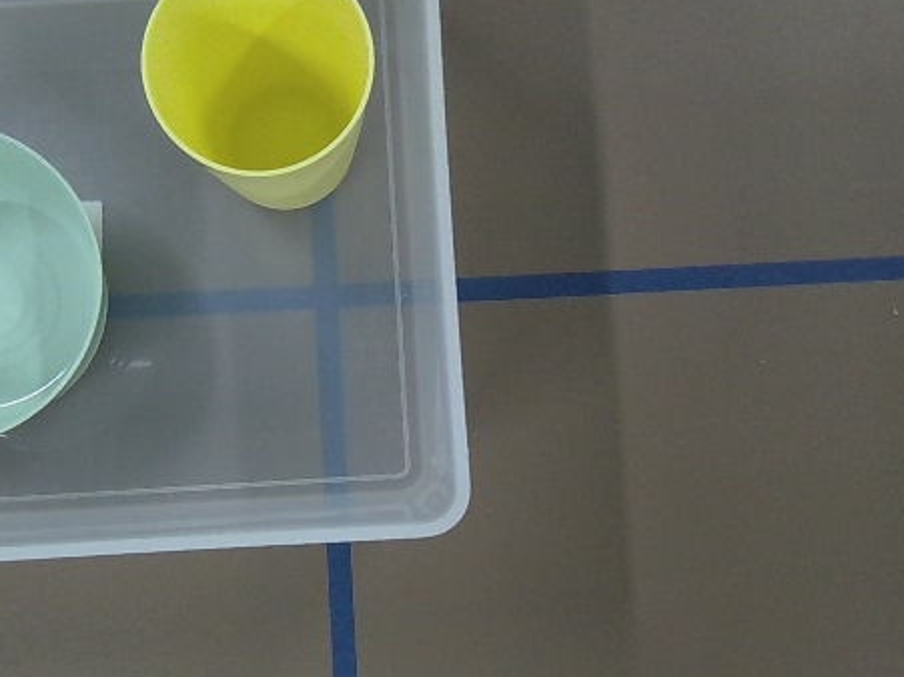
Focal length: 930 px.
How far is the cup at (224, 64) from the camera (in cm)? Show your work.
Physical span: about 8.5 cm
Edge pixels: (142, 42), (365, 102)
Span in the image = sqrt((365 - 142)^2 + (102 - 42)^2) = 231 px
Depth = focal length * physical span / span in the image = 930 * 8.5 / 231 = 34.2 cm
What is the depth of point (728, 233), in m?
0.394
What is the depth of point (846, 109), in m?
0.397
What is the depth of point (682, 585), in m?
0.389
